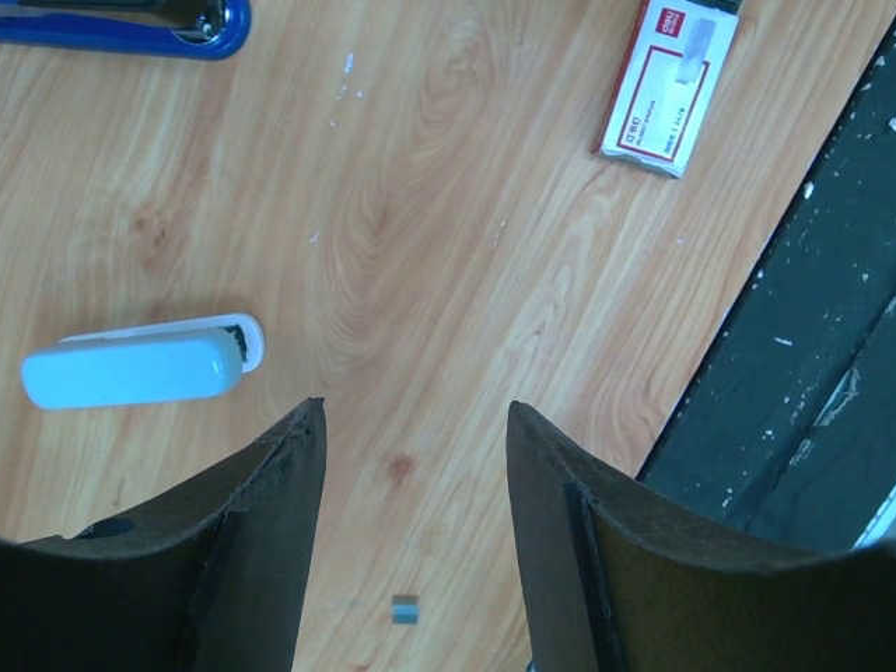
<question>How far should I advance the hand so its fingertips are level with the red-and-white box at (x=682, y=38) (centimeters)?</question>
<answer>around 17.7 cm</answer>
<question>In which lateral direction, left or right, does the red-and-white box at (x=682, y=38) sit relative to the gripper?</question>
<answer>right</answer>
